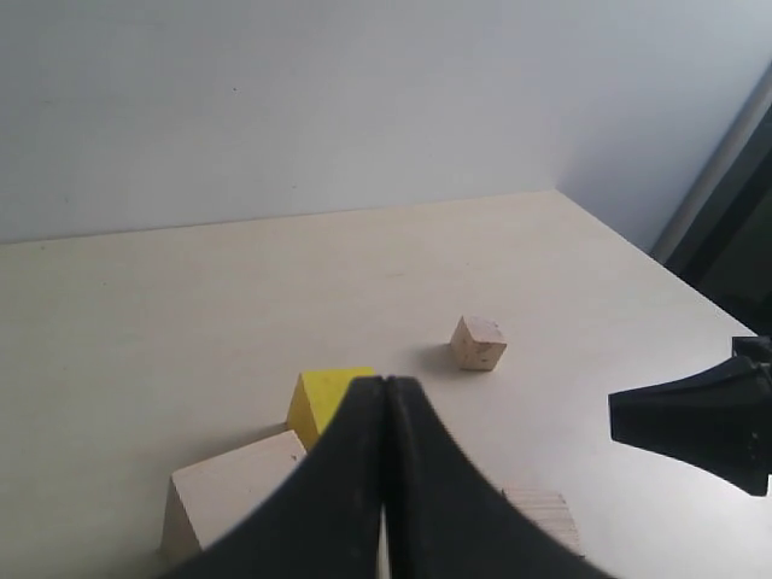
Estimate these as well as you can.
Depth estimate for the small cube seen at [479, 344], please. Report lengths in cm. Estimated at 59.3 centimeters.
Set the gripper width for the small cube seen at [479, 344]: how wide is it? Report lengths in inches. That'd be about 2.3 inches.
